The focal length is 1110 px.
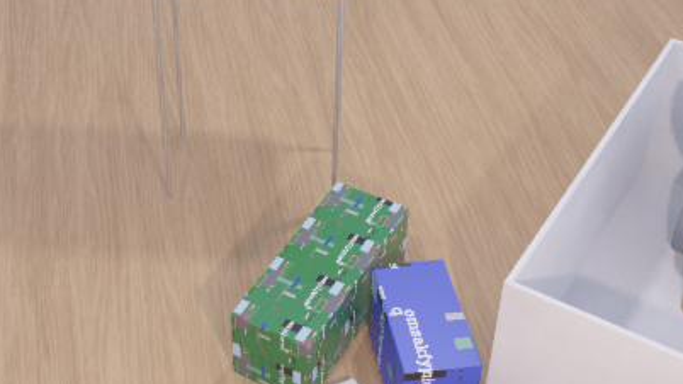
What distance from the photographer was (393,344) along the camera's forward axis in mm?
951

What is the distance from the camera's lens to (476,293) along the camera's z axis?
43.44 inches

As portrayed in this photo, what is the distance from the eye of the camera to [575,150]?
50.15 inches

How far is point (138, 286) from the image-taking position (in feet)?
3.572

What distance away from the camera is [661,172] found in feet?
4.051
